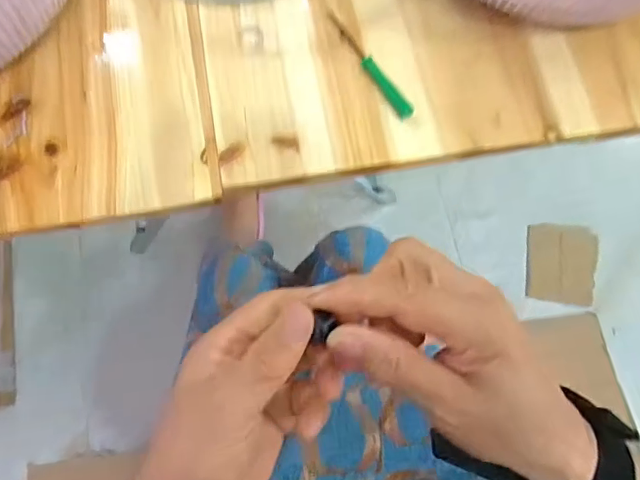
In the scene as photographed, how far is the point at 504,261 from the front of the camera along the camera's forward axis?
112.5 centimetres

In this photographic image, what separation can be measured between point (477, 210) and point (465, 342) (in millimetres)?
990

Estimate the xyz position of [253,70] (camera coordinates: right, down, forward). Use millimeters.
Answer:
(-46, -115, 336)

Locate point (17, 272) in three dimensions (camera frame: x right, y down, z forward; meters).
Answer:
(-0.645, 0.068, 1.055)

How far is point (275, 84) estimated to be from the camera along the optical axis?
13.13 inches

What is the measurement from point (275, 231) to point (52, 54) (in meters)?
0.785

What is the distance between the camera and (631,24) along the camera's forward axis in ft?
1.131

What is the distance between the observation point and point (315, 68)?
0.337 m

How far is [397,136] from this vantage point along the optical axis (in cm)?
32.2

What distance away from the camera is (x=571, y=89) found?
340mm

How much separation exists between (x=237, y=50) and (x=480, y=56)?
16.4cm

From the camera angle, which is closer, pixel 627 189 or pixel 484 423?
pixel 484 423

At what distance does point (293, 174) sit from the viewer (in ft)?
1.040

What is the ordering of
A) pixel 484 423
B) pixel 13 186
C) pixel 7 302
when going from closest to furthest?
pixel 484 423 < pixel 13 186 < pixel 7 302

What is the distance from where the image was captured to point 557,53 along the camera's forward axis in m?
0.342

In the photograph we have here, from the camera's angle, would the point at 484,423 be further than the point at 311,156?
No

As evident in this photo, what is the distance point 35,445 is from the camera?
3.338 feet

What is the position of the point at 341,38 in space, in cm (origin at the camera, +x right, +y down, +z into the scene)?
(1.4, -13.9, 34.2)

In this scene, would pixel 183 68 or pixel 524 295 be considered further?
pixel 524 295

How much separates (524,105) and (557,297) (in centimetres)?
89.5

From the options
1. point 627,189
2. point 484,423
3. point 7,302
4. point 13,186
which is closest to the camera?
point 484,423

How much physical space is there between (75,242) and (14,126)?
0.812 m

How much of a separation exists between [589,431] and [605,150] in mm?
1131
